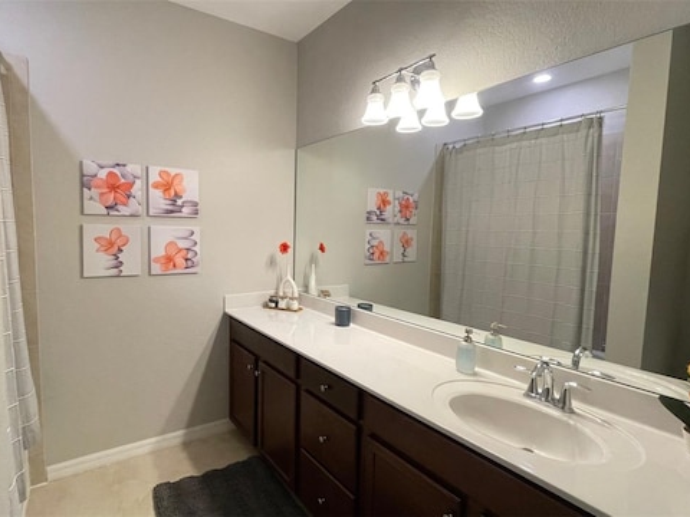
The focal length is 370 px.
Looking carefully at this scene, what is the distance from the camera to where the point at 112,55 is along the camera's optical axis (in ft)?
6.32

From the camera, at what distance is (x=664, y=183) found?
1.24 m

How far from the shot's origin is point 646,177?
1.27 m

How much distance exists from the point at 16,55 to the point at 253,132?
1.29m

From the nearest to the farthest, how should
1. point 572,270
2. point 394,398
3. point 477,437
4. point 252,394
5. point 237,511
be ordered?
point 477,437 → point 394,398 → point 572,270 → point 237,511 → point 252,394

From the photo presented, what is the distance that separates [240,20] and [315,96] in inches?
26.2

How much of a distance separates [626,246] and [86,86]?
8.35 ft

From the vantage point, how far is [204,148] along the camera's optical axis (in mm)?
2274

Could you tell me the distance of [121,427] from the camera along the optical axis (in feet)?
6.89

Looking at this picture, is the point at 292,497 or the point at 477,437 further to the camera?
the point at 292,497

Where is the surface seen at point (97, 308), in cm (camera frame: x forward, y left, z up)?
(197, 143, -29)

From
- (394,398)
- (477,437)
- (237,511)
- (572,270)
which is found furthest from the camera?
(237,511)

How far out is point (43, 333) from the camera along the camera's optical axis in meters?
1.81

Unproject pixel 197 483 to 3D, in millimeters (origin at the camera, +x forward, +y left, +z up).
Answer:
(1934, 814, -1230)

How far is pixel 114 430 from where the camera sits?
6.82ft

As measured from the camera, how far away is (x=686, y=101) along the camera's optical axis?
1.20 metres

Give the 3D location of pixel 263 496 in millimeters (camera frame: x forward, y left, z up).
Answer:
(1884, 434, -1241)

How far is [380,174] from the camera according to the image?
7.52ft

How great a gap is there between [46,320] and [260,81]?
1.98 m

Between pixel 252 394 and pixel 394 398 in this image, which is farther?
pixel 252 394

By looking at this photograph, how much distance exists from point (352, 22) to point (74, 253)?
6.82ft

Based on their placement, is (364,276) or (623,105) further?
(364,276)

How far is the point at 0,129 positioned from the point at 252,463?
82.1 inches
